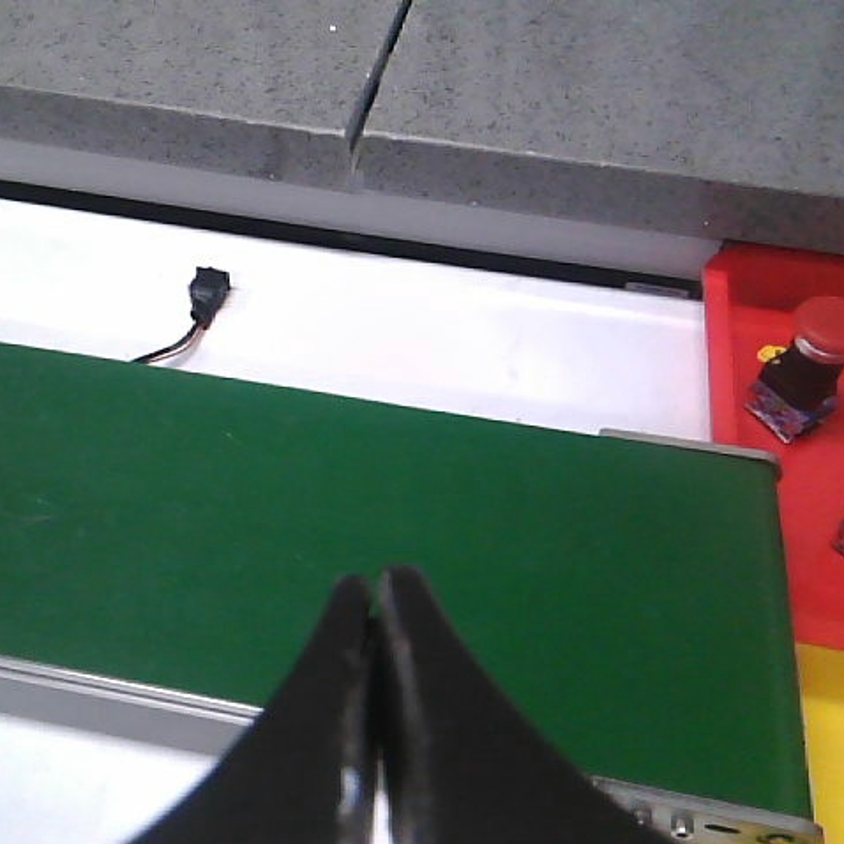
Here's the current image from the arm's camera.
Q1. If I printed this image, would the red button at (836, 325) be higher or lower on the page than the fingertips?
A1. Higher

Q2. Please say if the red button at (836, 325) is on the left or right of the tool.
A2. right

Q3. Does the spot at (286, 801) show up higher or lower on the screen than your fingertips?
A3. Lower

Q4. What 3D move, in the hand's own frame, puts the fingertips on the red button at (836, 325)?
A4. Right 21.9 cm, down 4.2 cm and forward 31.1 cm

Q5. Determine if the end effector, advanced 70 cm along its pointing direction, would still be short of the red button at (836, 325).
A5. No

